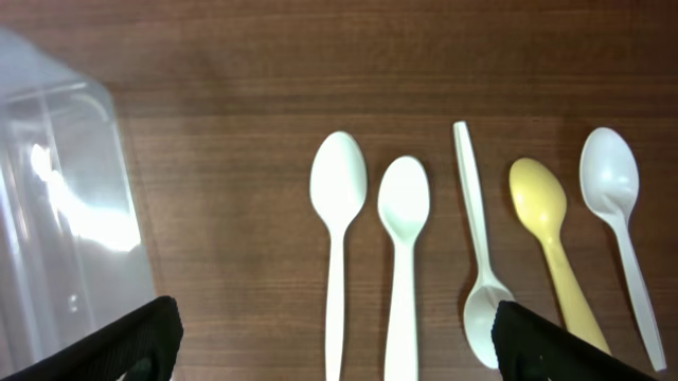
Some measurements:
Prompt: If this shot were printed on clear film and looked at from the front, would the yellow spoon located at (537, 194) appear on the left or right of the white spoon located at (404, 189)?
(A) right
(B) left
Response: A

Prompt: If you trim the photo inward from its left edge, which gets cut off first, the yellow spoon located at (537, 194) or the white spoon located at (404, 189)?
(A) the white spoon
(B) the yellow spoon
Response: A

